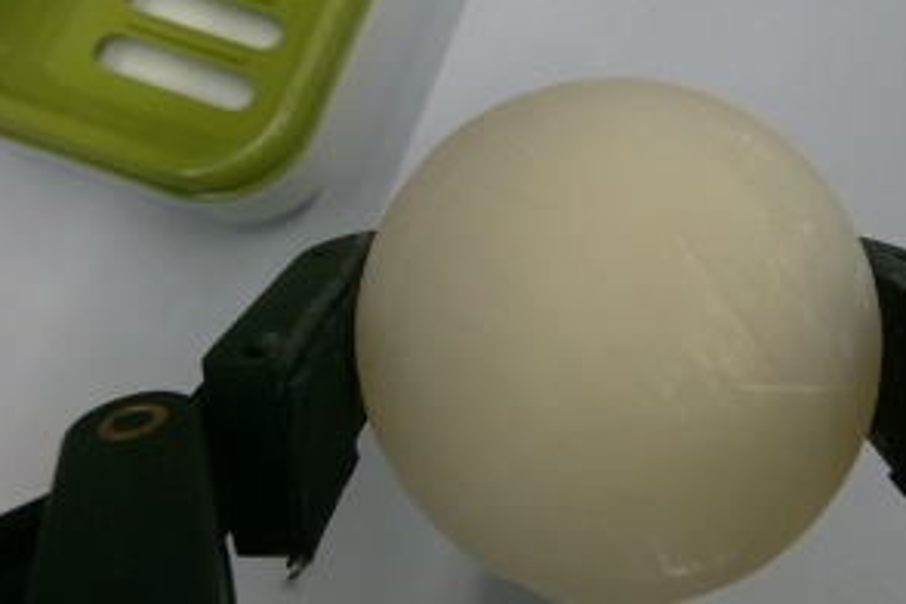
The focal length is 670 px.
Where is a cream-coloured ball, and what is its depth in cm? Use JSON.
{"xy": [620, 322], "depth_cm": 7.4}
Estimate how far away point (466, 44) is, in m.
0.182
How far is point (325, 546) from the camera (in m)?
0.150
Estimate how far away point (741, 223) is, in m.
0.077
